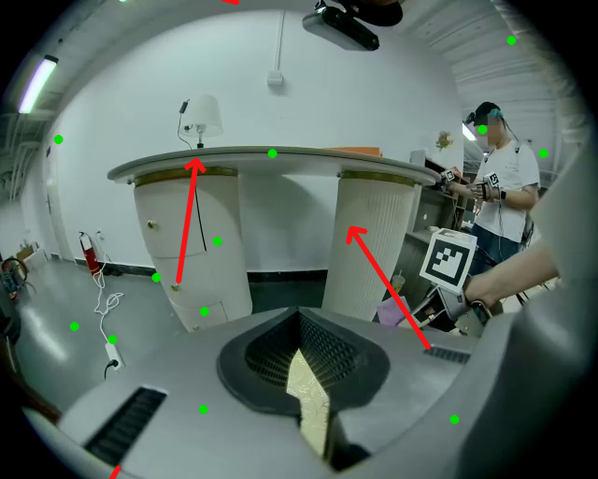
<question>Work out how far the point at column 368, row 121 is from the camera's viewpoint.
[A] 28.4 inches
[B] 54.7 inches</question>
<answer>A</answer>
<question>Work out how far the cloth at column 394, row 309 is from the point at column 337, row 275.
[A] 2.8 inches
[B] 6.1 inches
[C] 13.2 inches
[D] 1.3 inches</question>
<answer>C</answer>
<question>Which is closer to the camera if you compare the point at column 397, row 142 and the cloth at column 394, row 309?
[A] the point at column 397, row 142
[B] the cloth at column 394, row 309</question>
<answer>B</answer>
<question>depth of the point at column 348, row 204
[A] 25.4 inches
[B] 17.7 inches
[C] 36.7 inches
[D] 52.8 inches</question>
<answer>B</answer>
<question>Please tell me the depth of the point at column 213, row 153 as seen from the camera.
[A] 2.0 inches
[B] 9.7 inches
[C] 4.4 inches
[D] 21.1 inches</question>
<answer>B</answer>
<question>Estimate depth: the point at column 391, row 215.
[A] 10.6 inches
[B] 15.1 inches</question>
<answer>B</answer>
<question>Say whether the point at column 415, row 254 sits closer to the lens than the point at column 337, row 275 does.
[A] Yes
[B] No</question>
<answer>B</answer>
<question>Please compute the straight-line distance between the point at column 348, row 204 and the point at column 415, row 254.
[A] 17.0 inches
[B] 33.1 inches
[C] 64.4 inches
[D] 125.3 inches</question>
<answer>B</answer>
